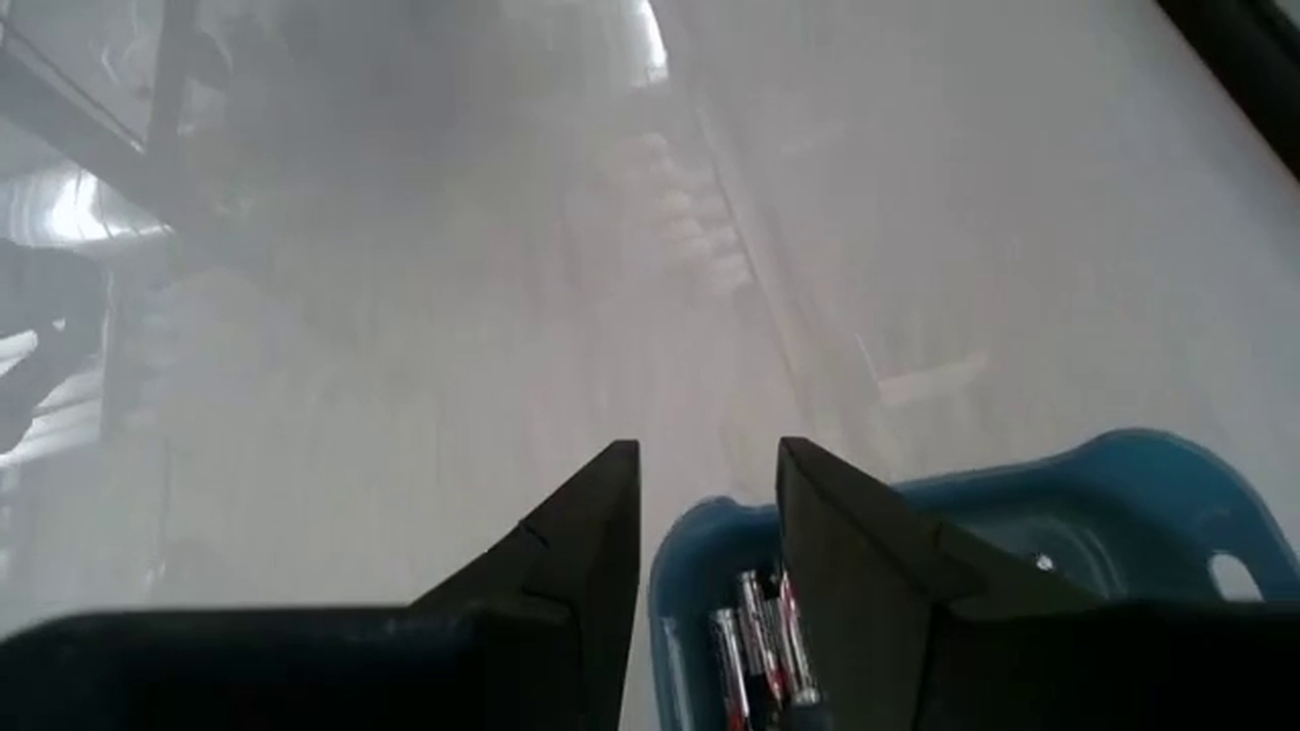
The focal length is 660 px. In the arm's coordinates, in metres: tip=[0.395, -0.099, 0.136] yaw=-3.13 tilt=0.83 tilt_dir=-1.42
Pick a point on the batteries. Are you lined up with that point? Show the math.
Batteries: at (756, 648)
Where the gripper would land if lowered vertically: (733, 580)
Offset right in the image ≈ 0.006 m
Offset up in the image ≈ -0.021 m
Image right, in the arm's axes = (cos(yaw), sin(yaw)) = (cos(-3.13), sin(-3.13)) = (-1.000, -0.012)
Image up, in the arm's axes = (-sin(yaw), cos(yaw)) = (0.012, -1.000)
Move = offset right * image right + offset up * image up = 0.006 * (-1.000, -0.012) + (-0.021) * (0.012, -1.000) = (-0.006, 0.021) m
New position = tip + move = (0.395, -0.099) + (-0.006, 0.021) = (0.389, -0.078) m
Distance to move = sqrt((-0.006)^2 + 0.021^2) = 0.022 m
Lined up (within 0.02 m)? 0.022 >= 0.02, so no
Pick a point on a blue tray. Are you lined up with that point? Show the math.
Blue tray: at (1138, 506)
Where the gripper would land if lowered vertically: (733, 580)
Offset right in the image ≈ 0.117 m
Offset up in the image ≈ 0.015 m
Image right, in the arm's axes = (cos(yaw), sin(yaw)) = (cos(-3.13), sin(-3.13)) = (-1.000, -0.012)
Image up, in the arm's axes = (-sin(yaw), cos(yaw)) = (0.012, -1.000)
Move = offset right * image right + offset up * image up = 0.117 * (-1.000, -0.012) + 0.015 * (0.012, -1.000) = (-0.117, -0.016) m
New position = tip + move = (0.395, -0.099) + (-0.117, -0.016) = (0.278, -0.115) m
Distance to move = sqrt((-0.117)^2 + (-0.016)^2) = 0.118 m
Lined up (within 0.02 m)? 0.118 >= 0.02, so no
